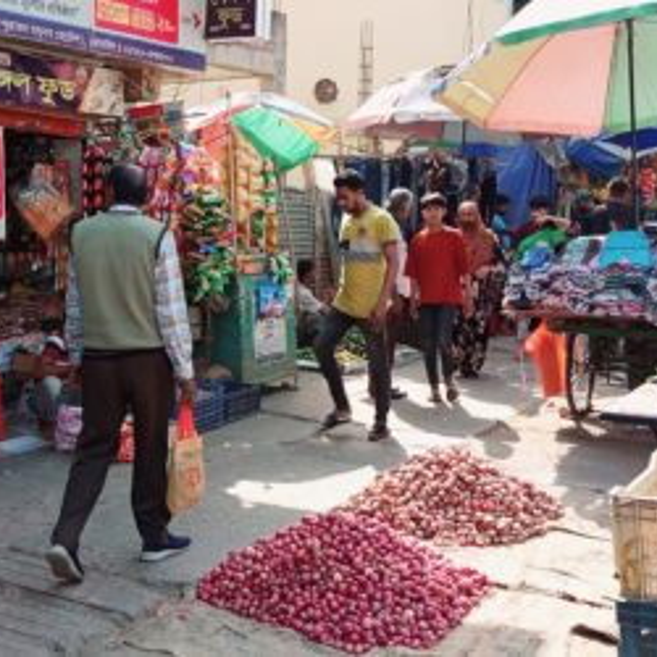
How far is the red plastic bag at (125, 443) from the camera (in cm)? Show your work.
Edges: (129, 419), (124, 463)
True size: about 30.5 cm
Size in the image = sqrt((129 - 124)^2 + (463 - 419)^2) = 44 px
Focal length: about 1090 px
Depth = focal length * true size / size in the image = 1090 * 30.5 / 44 = 755.6 cm
